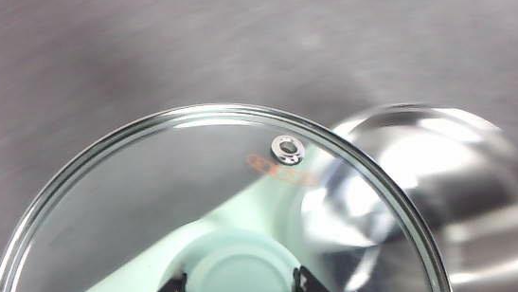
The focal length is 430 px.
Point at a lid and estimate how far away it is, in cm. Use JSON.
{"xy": [197, 212], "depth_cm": 16.4}
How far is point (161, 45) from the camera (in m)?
0.426
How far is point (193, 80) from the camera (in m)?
0.419
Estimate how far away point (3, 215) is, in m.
0.368
